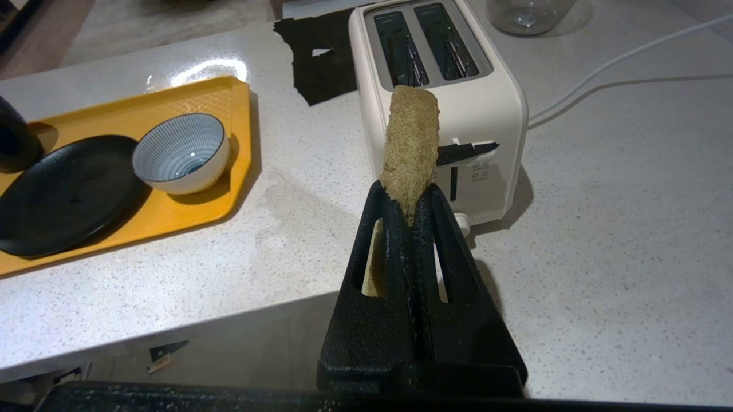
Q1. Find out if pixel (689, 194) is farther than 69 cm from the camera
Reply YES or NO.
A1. NO

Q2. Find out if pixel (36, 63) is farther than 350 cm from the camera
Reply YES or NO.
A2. NO

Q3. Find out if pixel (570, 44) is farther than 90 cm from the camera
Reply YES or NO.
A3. NO

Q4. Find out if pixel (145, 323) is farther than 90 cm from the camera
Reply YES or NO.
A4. NO

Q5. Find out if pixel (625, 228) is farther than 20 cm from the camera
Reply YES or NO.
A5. YES

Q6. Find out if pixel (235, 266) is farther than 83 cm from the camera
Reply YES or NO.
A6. NO

